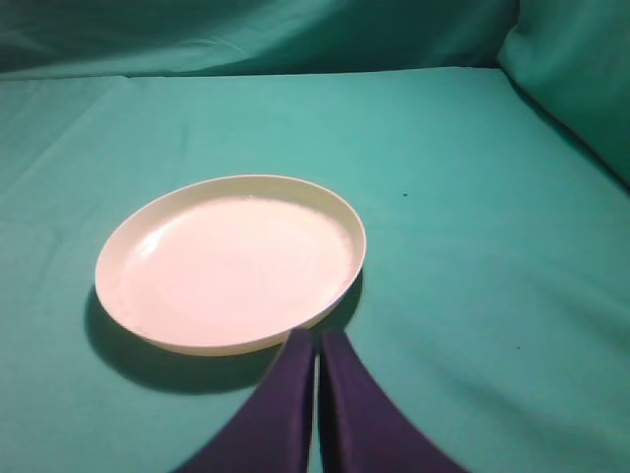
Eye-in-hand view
Operator: Depth to the spot at (422, 181), please. [centimeters] Number only.
Robot: 43.3
Operator: The spot at (52, 443) vs the plate at (231, 260): is the first one farther from the camera? Return a boolean.
Robot: false
Operator: Is the spot at (517, 347) nearer to the camera than the spot at (294, 174), or the other way round?
Robot: spot at (517, 347)
